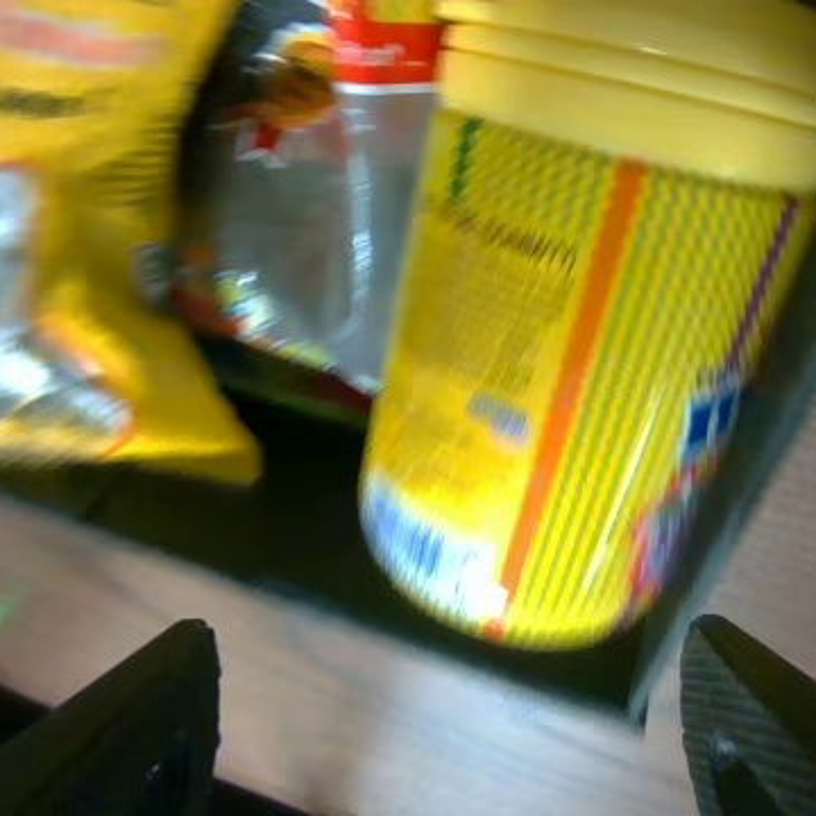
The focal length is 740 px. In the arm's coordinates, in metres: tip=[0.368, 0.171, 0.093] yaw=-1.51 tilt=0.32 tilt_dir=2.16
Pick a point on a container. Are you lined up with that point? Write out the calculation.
Container: pixel (642, 121)
Where the gripper would land: (478, 566)
Error right in the image ~ 0.014 m
Error up in the image ~ 0.062 m
Image right, in the arm's axes = (cos(yaw), sin(yaw)) = (cos(-1.51), sin(-1.51)) = (0.061, -0.998)
Image up, in the arm's axes = (-sin(yaw), cos(yaw)) = (0.998, 0.061)
Move = error right * image right + error up * image up = 0.014 * (0.061, -0.998) + 0.062 * (0.998, 0.061) = (0.063, -0.010) m
Target = tip + move = (0.368, 0.171) + (0.063, -0.010) = (0.431, 0.161) m
Distance to move = sqrt(0.063**2 + (-0.010)**2) = 0.064 m
Lined up (within 0.02 m)? 0.064 >= 0.02, so no
